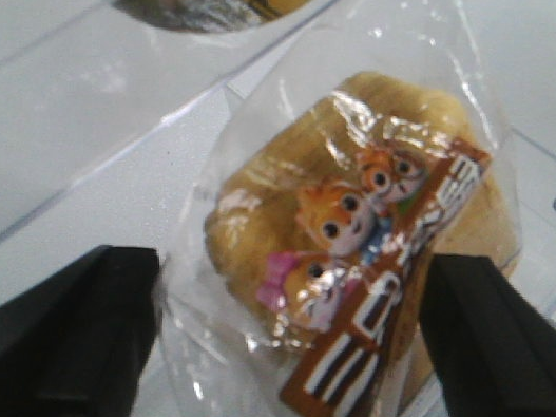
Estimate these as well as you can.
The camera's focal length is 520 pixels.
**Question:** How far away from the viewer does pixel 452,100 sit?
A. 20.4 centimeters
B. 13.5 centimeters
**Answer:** B

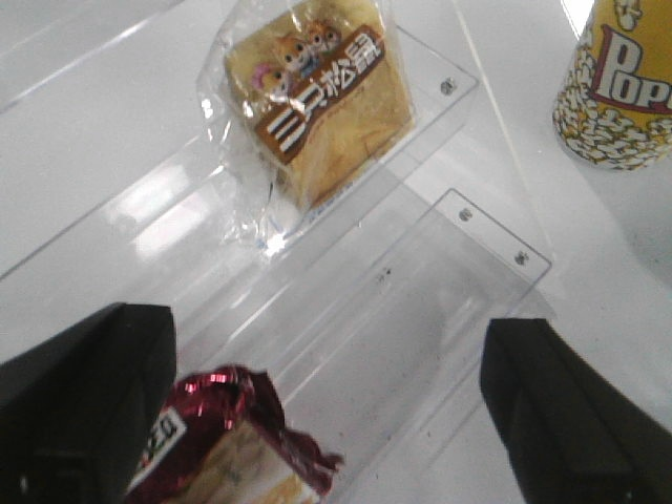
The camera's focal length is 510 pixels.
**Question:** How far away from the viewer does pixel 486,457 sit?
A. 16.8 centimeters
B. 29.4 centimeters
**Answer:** B

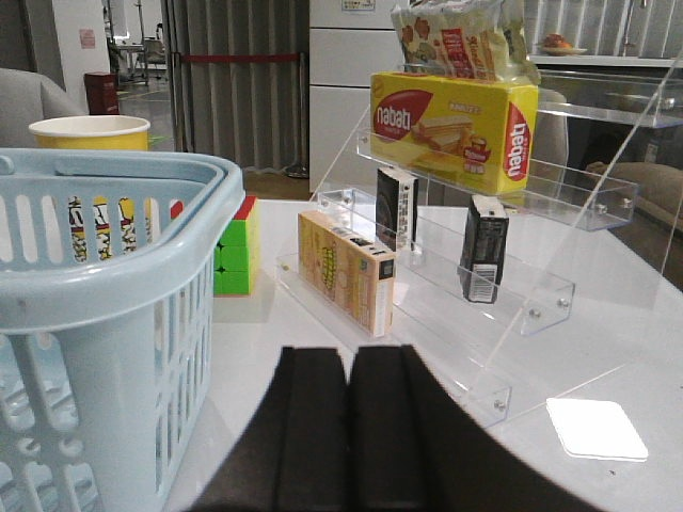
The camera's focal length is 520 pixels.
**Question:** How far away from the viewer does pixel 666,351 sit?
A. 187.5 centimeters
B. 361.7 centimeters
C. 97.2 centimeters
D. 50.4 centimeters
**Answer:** D

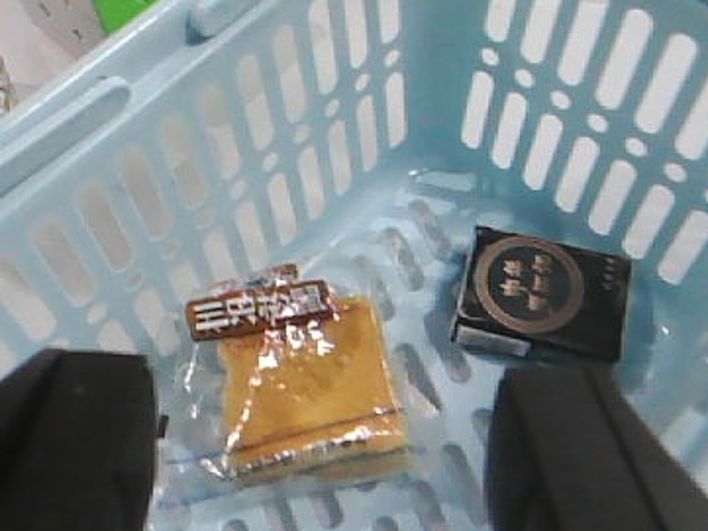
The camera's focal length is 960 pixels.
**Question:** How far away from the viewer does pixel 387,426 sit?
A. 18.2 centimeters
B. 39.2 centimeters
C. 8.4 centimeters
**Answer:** B

